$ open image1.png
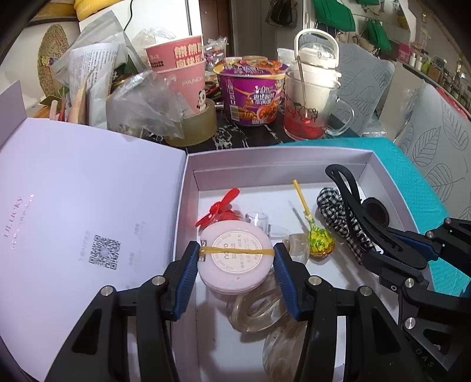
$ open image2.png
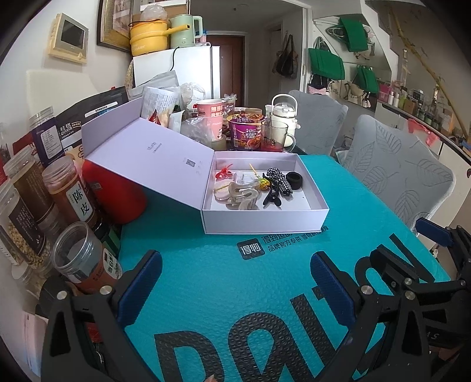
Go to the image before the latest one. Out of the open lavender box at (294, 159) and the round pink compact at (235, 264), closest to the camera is the round pink compact.
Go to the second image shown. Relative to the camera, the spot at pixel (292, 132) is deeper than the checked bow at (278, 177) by 8 inches.
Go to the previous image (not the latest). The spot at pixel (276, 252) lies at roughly 4 inches from the camera.
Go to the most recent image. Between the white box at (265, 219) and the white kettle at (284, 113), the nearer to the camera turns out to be the white box.
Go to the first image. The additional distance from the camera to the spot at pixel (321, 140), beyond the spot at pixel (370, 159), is 3 inches.
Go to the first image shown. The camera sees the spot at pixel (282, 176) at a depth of 8 inches.
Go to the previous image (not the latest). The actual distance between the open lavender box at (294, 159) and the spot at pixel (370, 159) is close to 4 inches.
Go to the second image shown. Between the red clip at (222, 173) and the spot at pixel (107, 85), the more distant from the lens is the spot at pixel (107, 85).
